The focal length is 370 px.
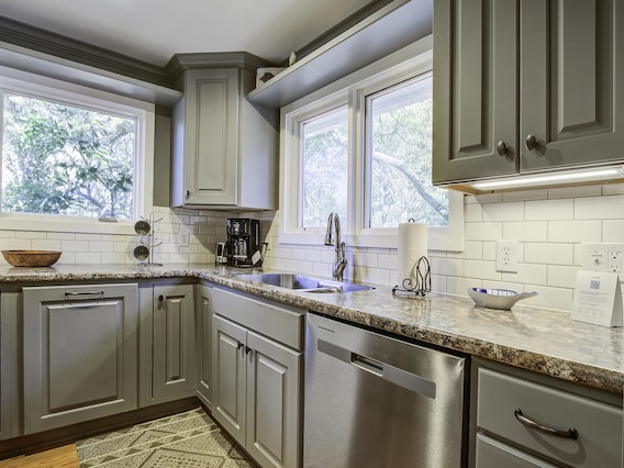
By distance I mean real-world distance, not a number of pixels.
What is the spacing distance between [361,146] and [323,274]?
834mm

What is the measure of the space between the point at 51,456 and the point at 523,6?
113 inches

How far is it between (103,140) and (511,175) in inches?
110

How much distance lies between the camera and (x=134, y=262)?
9.29ft

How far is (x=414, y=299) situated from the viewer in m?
1.48

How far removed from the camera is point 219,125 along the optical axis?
2.73 meters

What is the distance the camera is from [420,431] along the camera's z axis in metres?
1.01

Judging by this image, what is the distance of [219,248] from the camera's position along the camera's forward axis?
2.99 m

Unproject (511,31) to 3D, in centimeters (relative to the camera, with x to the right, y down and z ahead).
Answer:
(62, -63, 115)

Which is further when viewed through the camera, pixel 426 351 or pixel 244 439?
pixel 244 439

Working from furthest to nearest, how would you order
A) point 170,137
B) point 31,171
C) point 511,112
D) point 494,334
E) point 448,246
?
point 170,137 > point 31,171 > point 448,246 > point 511,112 > point 494,334

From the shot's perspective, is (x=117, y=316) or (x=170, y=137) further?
(x=170, y=137)

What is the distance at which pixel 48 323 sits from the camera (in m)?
2.00

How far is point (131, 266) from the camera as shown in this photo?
2649mm

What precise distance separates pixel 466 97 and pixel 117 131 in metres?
2.59

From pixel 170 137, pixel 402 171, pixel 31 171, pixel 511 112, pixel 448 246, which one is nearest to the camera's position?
pixel 511 112

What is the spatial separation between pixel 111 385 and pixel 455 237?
81.8 inches

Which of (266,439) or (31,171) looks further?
(31,171)

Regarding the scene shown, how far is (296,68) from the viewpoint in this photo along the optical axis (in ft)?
7.33

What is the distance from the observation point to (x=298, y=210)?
9.13 ft

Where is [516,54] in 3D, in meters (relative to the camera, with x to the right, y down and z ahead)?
(0.63, -0.55, 1.14)

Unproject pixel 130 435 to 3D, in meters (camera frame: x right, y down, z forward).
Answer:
(-1.06, 1.18, 2.16)

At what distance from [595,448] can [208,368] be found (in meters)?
2.03
